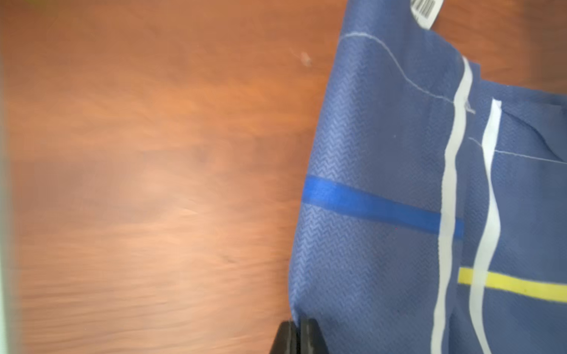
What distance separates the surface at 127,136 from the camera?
about 14.0 cm
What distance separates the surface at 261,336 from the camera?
about 13.4 cm
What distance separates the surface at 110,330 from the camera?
about 13.5 cm
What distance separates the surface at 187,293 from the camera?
about 13.6 cm
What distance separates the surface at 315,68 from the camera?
about 14.2 cm
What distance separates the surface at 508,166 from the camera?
about 13.9 cm
